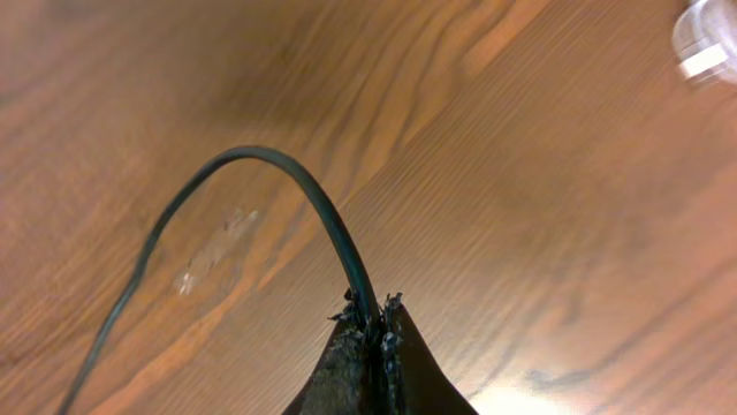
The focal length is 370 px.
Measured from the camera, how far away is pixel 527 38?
27.4 cm

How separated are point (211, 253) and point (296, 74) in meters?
0.15

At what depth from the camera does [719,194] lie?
26.4 cm

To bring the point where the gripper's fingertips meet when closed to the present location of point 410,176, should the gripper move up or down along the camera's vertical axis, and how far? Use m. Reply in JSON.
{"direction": "up", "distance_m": 0.056}

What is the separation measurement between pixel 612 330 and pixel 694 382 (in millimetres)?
66

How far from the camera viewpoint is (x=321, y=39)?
0.917 ft

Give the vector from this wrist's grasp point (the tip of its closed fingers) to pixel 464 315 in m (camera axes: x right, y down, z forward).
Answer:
(0.072, 0.044, 0.173)

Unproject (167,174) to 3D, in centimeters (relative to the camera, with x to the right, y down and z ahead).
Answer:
(-14.9, -2.4, 28.0)

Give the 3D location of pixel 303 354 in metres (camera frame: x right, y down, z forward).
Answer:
(-0.045, 0.108, 0.271)

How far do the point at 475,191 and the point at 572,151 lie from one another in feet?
0.25

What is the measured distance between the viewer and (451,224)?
0.27 m

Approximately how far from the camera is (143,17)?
0.937 ft

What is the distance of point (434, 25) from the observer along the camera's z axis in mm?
277

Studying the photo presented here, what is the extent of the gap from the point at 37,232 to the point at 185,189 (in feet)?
0.40

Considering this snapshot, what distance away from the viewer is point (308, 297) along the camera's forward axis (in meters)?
0.27

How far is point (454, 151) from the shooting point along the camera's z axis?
273mm

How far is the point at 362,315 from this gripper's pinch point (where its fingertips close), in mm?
8

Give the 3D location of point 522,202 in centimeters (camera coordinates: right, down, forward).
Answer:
(11.4, -0.3, 26.9)

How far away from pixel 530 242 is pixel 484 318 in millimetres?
64

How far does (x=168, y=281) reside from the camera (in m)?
0.28

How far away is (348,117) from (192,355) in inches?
8.28

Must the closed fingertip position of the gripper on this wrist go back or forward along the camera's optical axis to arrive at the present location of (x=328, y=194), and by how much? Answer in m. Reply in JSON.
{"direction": "forward", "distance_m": 0.180}
